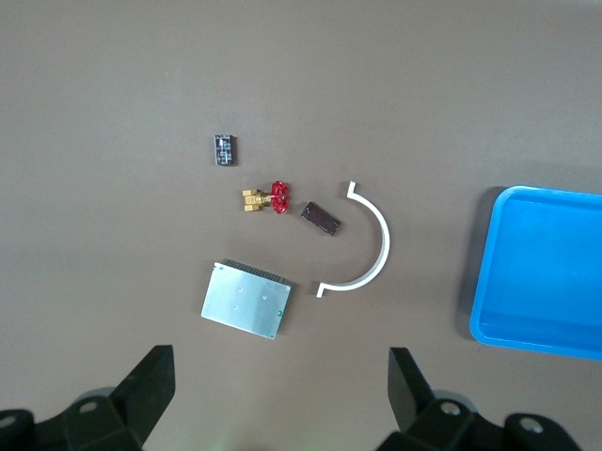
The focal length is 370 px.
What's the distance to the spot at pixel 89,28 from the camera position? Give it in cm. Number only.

58.1

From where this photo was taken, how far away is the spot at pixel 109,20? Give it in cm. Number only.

57.8

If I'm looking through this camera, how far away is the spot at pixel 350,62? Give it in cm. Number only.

56.9

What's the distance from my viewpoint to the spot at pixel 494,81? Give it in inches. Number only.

22.1

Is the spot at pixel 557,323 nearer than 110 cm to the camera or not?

Yes

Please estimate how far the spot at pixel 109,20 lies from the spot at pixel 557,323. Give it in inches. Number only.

35.1

